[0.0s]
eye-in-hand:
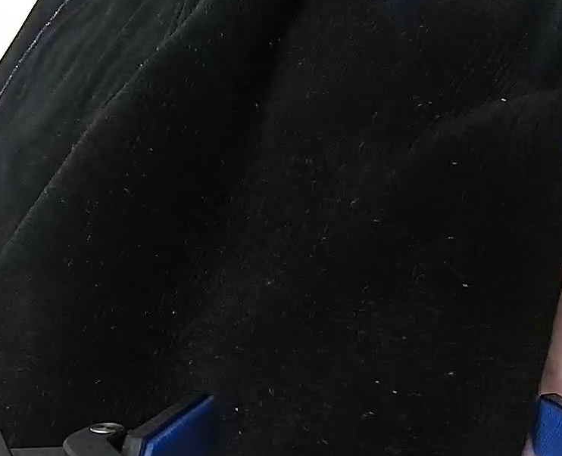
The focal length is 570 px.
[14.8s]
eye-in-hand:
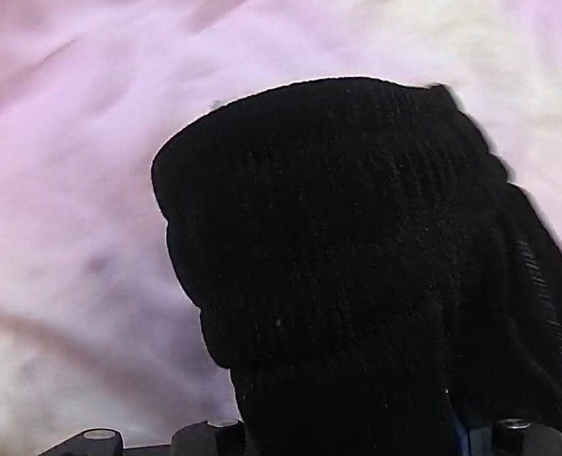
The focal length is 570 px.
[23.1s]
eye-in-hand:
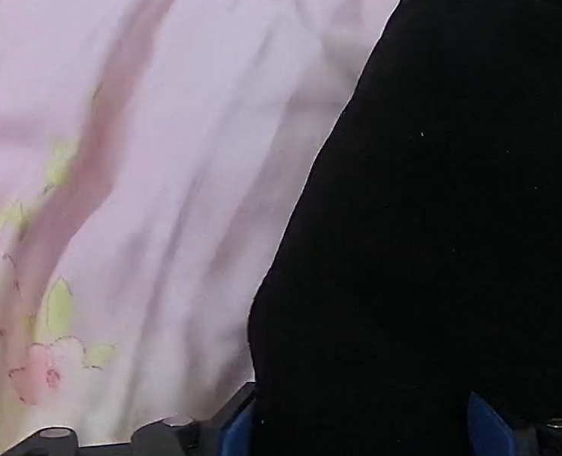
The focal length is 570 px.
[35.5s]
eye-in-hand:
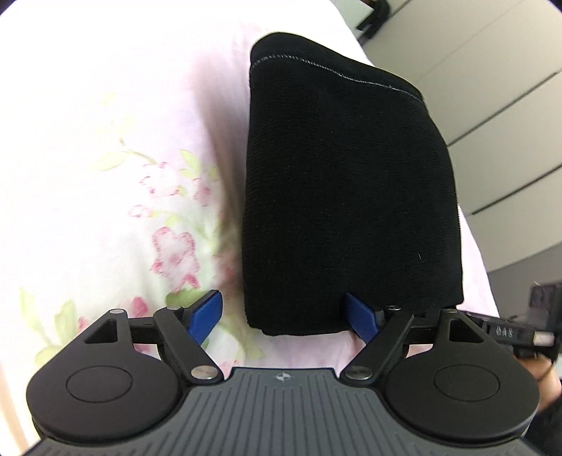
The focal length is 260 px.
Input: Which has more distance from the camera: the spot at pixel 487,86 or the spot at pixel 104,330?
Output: the spot at pixel 487,86
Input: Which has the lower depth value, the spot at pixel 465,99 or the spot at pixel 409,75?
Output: the spot at pixel 465,99
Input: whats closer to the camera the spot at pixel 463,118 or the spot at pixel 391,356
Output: the spot at pixel 391,356
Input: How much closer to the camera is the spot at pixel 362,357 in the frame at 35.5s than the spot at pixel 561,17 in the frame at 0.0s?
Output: 4.5 inches
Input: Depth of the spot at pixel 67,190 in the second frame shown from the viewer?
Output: 8.6 inches
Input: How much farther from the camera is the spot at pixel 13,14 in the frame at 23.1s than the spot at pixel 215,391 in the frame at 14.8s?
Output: 2.2 inches
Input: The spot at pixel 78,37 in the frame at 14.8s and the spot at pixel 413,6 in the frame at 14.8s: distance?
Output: 10.3 inches
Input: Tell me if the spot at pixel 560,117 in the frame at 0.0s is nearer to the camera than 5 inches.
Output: no
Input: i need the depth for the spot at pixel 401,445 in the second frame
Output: 3.9 inches
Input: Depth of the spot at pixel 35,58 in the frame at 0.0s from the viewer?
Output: 15.5 inches
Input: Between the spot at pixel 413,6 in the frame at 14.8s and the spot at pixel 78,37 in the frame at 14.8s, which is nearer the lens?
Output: the spot at pixel 78,37 in the frame at 14.8s
